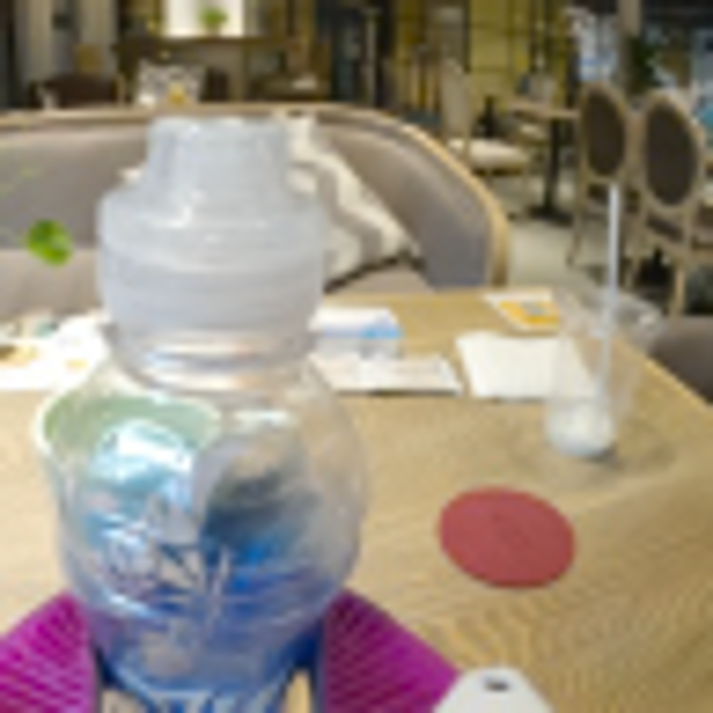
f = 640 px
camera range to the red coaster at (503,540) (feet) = 1.2
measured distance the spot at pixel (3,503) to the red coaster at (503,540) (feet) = 1.0
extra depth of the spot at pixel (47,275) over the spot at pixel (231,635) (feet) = 3.8
